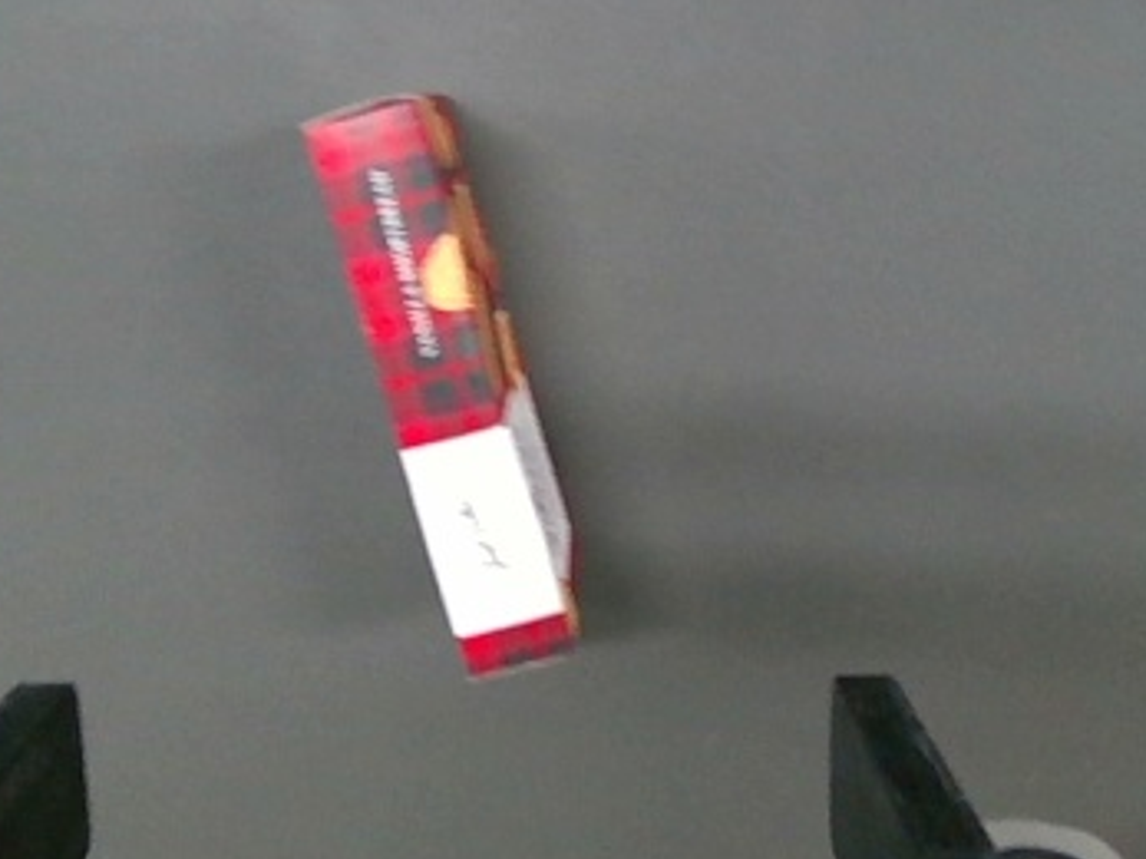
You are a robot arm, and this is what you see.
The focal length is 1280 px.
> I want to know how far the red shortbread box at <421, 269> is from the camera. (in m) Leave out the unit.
0.452
